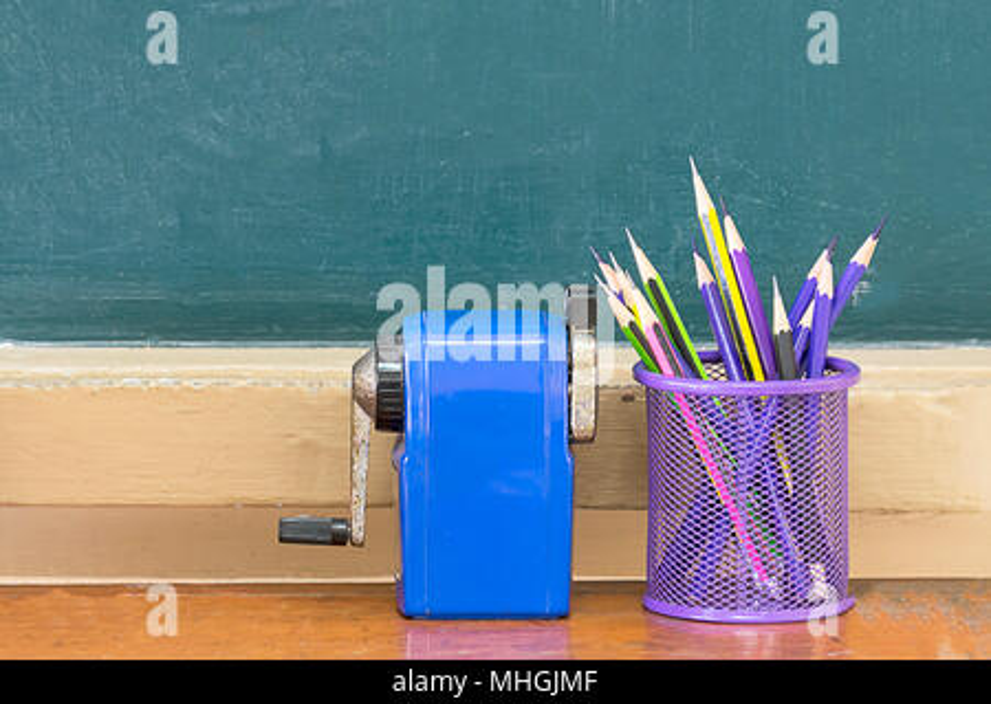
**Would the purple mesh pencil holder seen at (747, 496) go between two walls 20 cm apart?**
Yes

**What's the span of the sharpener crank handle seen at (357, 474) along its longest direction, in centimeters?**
8.1 cm

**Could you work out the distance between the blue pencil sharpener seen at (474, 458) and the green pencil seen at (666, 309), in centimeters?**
10.1 cm

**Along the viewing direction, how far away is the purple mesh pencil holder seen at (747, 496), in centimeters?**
90.1 cm

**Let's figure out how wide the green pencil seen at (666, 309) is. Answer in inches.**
0.3 in

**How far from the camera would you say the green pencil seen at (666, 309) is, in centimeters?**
91.5 cm

